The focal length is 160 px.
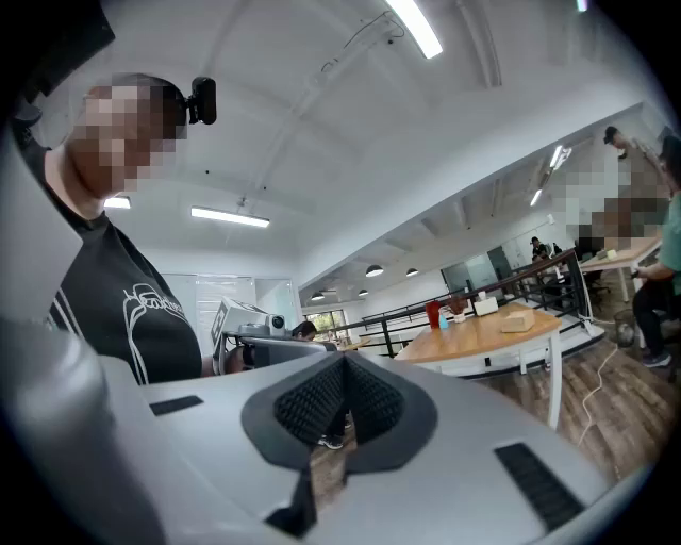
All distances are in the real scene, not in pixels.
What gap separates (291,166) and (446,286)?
744.8 centimetres

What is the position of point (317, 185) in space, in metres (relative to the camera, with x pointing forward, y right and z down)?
(3.023, -0.489, -1.751)

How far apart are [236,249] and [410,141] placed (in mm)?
3965

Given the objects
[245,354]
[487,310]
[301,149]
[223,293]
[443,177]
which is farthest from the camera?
[223,293]

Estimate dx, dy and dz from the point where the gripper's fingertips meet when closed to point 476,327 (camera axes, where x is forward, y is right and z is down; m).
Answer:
(0.888, 1.048, 0.378)

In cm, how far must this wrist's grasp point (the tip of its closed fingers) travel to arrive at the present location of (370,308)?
861.6

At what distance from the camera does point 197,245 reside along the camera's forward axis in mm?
2680

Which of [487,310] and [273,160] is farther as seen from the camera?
[273,160]

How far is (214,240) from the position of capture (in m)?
2.94

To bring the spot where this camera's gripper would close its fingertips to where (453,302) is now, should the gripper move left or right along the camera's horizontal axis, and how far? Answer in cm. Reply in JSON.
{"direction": "right", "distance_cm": 112.4}

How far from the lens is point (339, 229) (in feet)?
10.04

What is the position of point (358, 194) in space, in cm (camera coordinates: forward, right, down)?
(278.3, 30.1, -142.9)

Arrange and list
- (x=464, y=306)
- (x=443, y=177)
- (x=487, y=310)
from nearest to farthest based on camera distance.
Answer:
(x=487, y=310) < (x=464, y=306) < (x=443, y=177)

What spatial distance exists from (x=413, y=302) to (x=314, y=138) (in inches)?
286.63

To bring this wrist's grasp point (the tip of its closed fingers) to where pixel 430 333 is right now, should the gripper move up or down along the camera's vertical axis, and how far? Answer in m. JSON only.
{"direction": "down", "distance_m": 0.535}

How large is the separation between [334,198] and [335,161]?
75.4cm

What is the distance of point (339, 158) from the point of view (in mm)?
2583

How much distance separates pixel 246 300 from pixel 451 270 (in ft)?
27.02

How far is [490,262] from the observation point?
224.21 inches

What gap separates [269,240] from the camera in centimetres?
379.2

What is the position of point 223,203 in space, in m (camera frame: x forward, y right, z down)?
(2.711, -2.403, -1.389)

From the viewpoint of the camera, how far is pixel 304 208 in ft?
11.15

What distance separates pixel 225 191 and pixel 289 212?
140.5 cm

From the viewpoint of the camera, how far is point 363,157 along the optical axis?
8.767ft

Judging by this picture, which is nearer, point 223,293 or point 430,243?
point 223,293

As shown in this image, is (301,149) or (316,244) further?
(316,244)

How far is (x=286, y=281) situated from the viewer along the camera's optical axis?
12.390ft
